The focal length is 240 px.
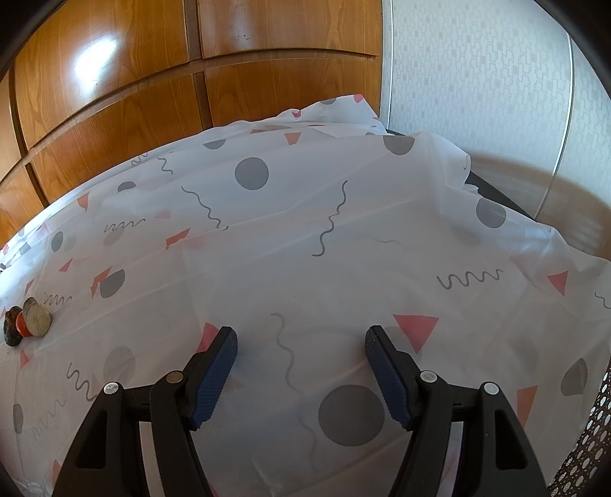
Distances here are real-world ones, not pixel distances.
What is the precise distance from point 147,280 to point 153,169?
7.00 inches

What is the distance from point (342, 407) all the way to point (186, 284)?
0.125 m

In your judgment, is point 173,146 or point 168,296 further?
point 173,146

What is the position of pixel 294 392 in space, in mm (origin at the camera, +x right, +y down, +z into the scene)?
(-3, 60, 101)

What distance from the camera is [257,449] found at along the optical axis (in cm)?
8.1

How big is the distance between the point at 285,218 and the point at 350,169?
72 mm

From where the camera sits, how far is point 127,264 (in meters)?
0.166

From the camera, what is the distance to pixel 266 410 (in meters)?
0.095

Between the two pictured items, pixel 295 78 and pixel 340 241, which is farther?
pixel 295 78

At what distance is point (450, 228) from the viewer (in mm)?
179

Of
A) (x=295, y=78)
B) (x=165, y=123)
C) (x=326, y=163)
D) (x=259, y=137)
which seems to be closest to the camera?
(x=326, y=163)

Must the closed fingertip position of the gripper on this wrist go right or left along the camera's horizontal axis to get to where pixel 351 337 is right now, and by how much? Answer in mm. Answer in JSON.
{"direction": "right", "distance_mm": 26}

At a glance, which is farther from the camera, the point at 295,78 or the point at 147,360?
the point at 295,78

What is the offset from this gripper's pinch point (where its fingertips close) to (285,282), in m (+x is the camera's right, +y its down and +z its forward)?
(-0.011, -0.027, 0.018)

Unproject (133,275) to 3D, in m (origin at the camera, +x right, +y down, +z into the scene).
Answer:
(-0.136, 0.007, 0.157)

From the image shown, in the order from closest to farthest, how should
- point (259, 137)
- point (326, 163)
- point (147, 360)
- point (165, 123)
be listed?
1. point (147, 360)
2. point (326, 163)
3. point (259, 137)
4. point (165, 123)

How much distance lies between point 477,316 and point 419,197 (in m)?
0.123

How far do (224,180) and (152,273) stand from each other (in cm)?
10.6

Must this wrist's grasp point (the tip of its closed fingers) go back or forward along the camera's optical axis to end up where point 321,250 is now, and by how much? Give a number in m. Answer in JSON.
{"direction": "forward", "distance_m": 0.035}

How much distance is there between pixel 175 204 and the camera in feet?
0.704

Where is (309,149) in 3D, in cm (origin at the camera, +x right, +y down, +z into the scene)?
(0.8, -10.2, 18.6)

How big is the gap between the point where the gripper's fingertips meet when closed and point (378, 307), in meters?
0.047

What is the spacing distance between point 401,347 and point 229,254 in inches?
5.11

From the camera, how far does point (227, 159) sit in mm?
258

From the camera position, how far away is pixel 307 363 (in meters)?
0.112

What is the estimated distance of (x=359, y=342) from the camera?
4.62 inches

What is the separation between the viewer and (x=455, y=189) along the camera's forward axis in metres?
0.171
